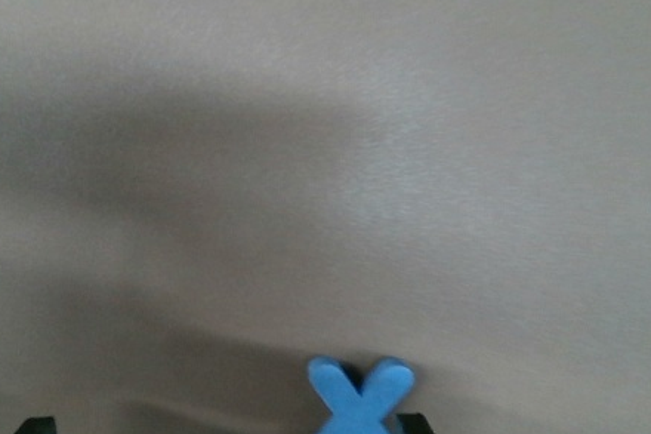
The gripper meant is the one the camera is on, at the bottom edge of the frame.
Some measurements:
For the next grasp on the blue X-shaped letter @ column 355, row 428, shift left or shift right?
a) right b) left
a
